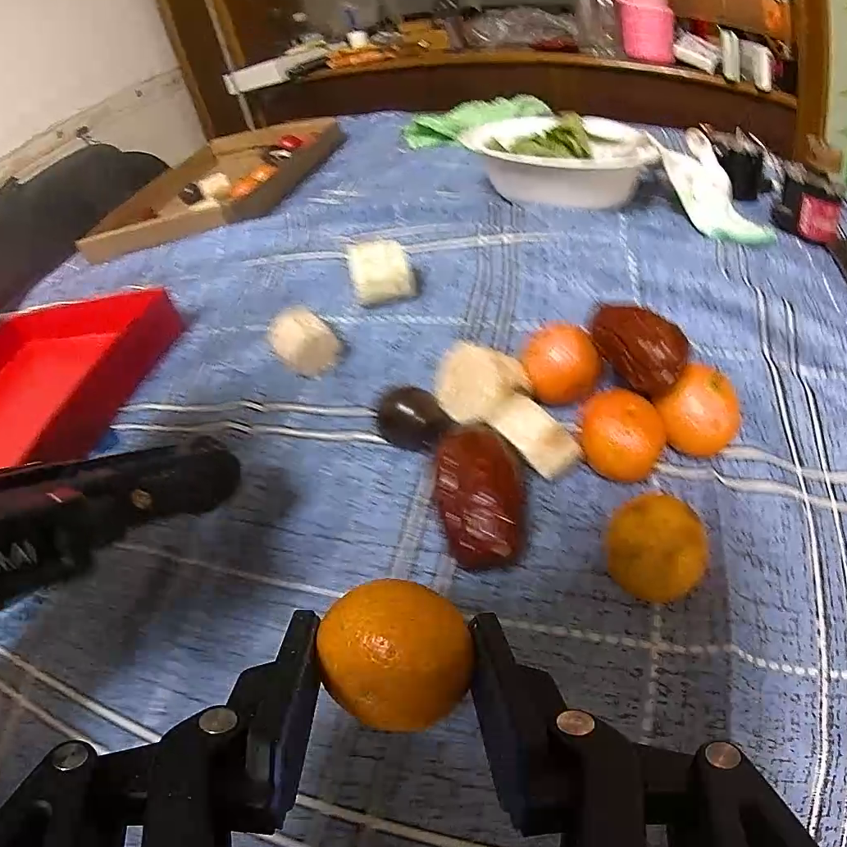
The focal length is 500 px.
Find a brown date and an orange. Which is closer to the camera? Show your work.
Brown date: pixel (477, 478), depth: about 15.6 cm
Orange: pixel (395, 652), depth: about 9.7 cm
Compare the depths: 9.7 < 15.6
Closer: orange
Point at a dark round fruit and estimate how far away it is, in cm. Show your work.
Position in the image: (408, 415)
Edge pixels: (387, 440), (432, 395)
Size in the image = sqrt((432 - 387)^2 + (440 - 395)^2) = 64 px
Real size: about 2.5 cm
Depth = focal length * real size / size in the image = 500 * 2.5 / 64 = 19.5 cm
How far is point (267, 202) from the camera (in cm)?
41.2
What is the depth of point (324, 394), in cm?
23.5
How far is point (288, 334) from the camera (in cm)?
23.5
